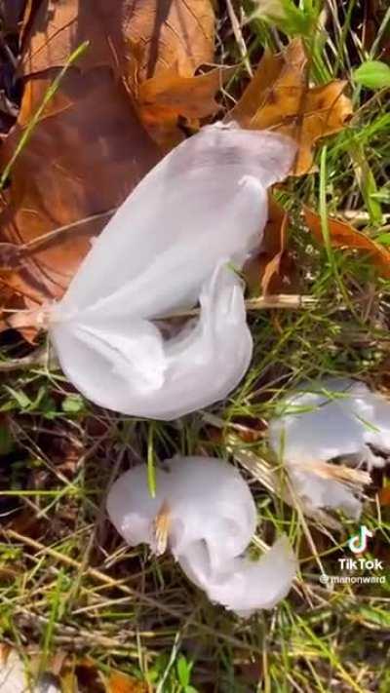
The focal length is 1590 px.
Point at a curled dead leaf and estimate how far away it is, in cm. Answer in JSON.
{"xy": [292, 103], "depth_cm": 52.6}
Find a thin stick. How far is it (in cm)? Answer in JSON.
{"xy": [255, 305], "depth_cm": 54.5}
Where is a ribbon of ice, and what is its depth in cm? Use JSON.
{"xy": [172, 278], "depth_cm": 52.8}
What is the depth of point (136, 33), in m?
0.523
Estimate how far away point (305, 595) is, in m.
0.574
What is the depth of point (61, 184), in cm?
53.1
